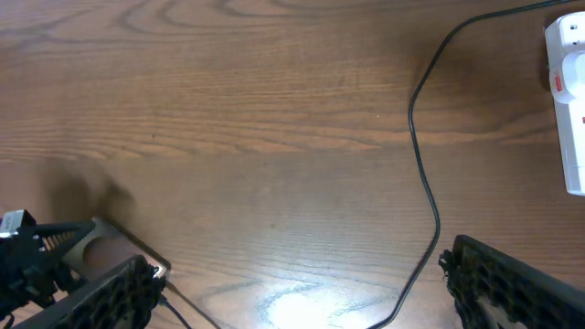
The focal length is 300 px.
lateral/vertical alignment correction for the white adapter
I need it in mm. Tell me briefly. You'd go 308mm right and 68mm up.
How much approach distance remains between the fingertips and the white adapter, in mm? Tell me briefly. 294mm forward.
